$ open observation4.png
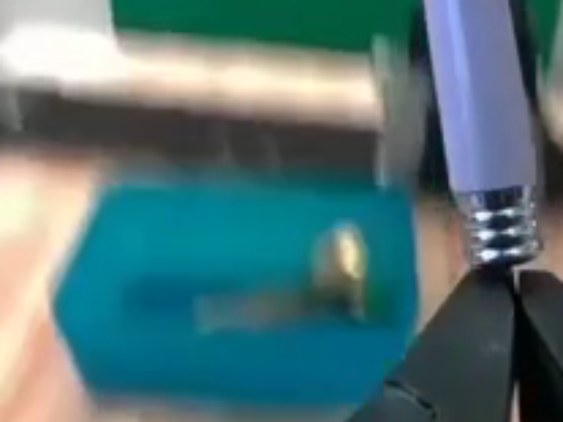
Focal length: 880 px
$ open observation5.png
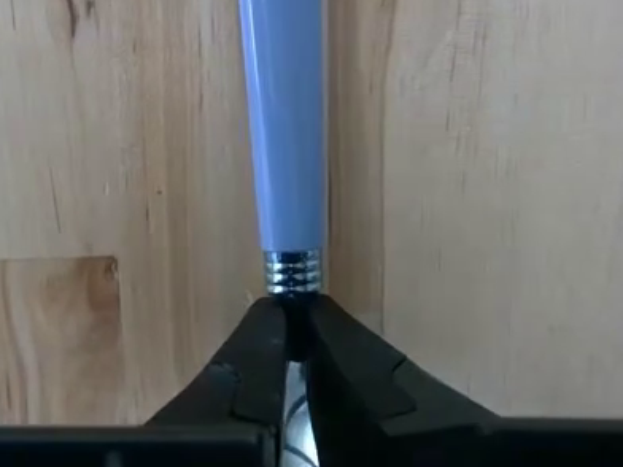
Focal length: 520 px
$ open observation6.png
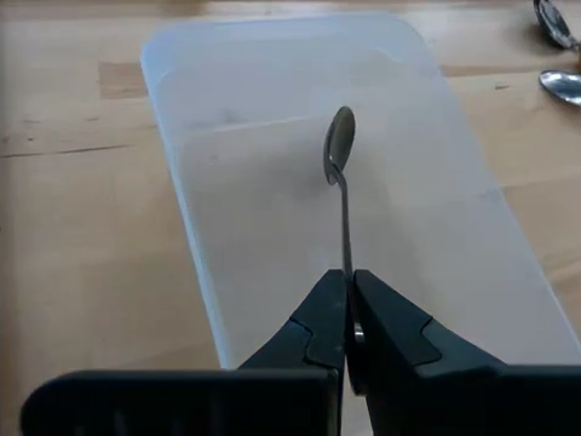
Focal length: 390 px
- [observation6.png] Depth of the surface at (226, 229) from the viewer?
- 0.200 m
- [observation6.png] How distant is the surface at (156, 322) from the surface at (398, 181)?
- 0.151 m
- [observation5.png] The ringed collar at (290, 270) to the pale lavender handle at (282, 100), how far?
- 0.032 m
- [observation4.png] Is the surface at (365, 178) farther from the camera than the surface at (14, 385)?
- yes
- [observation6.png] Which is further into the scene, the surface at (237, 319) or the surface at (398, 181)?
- the surface at (398, 181)
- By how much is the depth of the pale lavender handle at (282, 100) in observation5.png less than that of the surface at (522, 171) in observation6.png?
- 0.157 m
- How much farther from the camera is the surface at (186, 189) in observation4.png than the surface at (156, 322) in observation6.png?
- 0.372 m
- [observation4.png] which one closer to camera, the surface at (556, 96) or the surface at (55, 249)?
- the surface at (55, 249)
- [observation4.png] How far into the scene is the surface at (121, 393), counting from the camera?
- 0.497 m
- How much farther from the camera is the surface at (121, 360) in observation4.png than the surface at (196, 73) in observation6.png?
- 0.247 m
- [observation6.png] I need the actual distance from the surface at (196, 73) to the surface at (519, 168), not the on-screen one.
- 0.215 m
